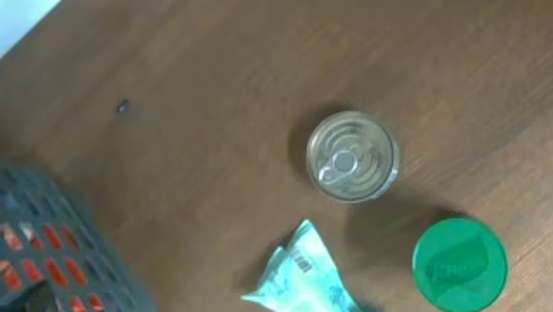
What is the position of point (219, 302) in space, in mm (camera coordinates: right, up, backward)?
(-49, -130, -530)

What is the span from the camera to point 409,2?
49.4 cm

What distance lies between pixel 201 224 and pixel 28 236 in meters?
0.146

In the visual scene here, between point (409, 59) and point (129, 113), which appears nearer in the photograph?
point (409, 59)

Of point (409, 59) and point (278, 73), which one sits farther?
point (278, 73)

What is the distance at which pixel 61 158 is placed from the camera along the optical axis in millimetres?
602

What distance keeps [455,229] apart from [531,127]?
5.21 inches

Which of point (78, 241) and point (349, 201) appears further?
point (78, 241)

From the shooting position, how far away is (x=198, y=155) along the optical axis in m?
0.551

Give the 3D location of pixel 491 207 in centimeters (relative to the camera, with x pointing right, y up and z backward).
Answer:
(17.9, -4.3, -45.6)

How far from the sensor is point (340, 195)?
471 mm

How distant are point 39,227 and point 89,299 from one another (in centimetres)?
7.2

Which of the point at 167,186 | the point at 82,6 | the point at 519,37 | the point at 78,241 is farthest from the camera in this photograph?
the point at 82,6

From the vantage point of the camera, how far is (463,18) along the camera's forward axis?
47.6cm

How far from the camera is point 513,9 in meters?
0.461

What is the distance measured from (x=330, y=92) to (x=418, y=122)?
86mm

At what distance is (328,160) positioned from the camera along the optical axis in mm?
475

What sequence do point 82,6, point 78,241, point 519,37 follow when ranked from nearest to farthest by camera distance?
1. point 519,37
2. point 78,241
3. point 82,6

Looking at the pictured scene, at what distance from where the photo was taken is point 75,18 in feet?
2.015

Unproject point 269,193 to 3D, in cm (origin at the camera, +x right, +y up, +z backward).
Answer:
(-0.4, -3.3, -52.3)

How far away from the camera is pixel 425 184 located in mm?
476

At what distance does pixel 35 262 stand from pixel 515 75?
402mm

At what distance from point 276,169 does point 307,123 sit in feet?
0.164
